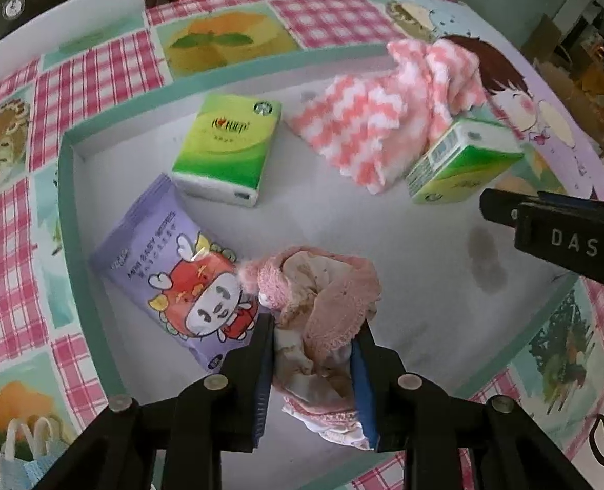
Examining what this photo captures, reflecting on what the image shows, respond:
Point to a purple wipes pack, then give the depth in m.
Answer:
[171, 260], 0.138 m

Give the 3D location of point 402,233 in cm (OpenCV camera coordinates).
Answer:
(6.0, -0.7, 18.0)

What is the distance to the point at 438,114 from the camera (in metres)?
0.18

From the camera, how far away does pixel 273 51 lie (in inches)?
8.90

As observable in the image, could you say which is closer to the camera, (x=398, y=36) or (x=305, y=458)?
(x=305, y=458)

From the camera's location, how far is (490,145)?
134 millimetres

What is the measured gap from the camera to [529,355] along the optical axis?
0.17 m

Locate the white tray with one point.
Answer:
(71, 219)

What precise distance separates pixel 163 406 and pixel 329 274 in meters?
0.08

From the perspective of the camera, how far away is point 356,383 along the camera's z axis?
91mm

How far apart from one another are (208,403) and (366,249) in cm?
12.6

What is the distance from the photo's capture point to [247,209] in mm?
172

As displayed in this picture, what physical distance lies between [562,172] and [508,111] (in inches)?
3.27

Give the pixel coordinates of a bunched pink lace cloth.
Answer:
[318, 295]

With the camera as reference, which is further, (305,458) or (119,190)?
(119,190)

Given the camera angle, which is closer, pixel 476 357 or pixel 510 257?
pixel 476 357

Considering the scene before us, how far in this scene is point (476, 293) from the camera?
6.85 inches

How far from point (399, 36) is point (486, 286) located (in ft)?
0.86

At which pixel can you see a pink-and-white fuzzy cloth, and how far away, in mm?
(382, 116), 173 mm

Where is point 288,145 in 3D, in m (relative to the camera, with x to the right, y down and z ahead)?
(-0.009, -0.062, 0.190)

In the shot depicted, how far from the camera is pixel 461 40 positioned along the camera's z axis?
0.28m
